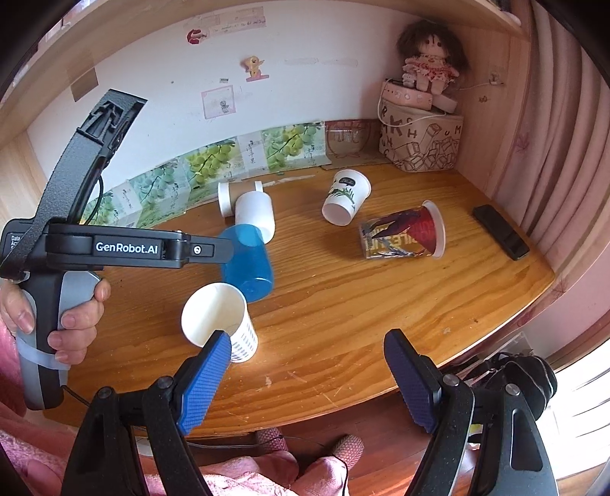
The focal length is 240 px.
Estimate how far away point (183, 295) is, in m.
0.332
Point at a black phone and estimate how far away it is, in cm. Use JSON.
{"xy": [486, 214], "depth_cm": 39.4}
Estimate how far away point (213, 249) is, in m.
0.156
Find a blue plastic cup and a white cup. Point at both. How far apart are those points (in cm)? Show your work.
Blue plastic cup: at (248, 271), depth ~ 28.9 cm
White cup: at (350, 188), depth ~ 37.2 cm
Offset in the image plane ~ 19.9 cm
Depth offset = 37.2 - 28.9 = 8.3 cm
Total distance = sqrt(offset in the image plane**2 + depth offset**2) = sqrt(19.9**2 + 8.3**2) = 21.6 cm
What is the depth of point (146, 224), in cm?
46.6
